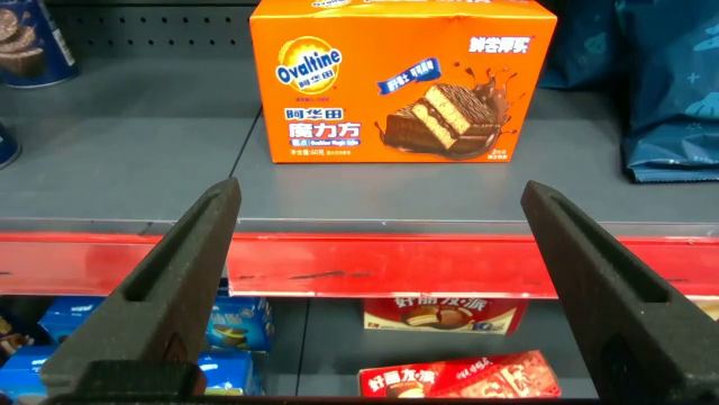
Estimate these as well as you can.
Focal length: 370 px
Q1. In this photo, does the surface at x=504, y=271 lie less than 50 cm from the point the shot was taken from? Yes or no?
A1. Yes.

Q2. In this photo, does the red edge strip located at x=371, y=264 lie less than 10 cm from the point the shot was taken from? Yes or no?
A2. No.

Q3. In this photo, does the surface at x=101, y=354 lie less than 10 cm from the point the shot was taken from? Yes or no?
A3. Yes.

